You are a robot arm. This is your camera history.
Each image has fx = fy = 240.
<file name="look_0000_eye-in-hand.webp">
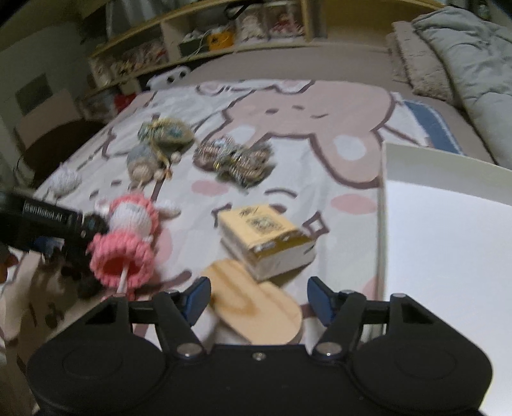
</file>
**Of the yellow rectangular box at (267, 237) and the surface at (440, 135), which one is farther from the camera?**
The surface at (440, 135).

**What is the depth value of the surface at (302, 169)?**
11.1 in.

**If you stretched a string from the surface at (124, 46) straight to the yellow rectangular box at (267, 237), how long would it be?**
67.8 in.

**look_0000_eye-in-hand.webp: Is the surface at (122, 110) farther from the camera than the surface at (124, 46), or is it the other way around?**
The surface at (122, 110).

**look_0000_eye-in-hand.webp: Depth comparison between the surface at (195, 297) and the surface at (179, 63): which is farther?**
The surface at (179, 63).

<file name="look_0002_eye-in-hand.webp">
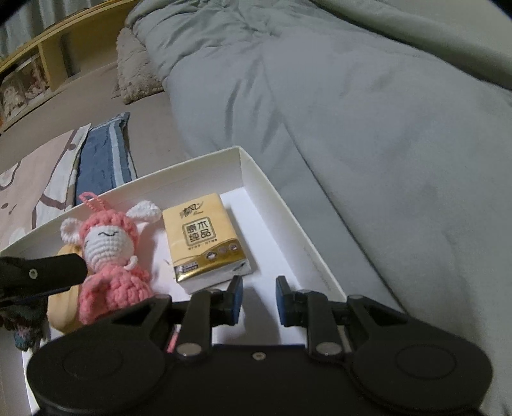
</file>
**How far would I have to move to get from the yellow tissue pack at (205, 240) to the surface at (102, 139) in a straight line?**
12.6 in.

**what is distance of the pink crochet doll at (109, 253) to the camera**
6.1 in.

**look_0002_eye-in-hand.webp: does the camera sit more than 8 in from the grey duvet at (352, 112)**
No.

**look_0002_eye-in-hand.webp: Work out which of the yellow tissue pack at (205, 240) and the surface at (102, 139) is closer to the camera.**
The yellow tissue pack at (205, 240).

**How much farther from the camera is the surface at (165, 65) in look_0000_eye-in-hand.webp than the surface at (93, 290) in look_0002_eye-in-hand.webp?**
34.3 in.

